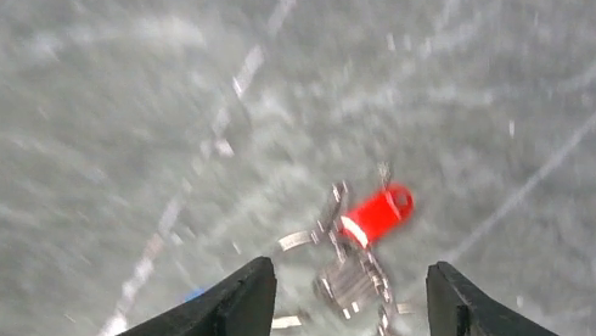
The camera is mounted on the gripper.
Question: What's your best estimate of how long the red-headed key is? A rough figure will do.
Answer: 0.04 metres

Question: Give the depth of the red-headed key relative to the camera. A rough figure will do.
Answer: 0.28 metres

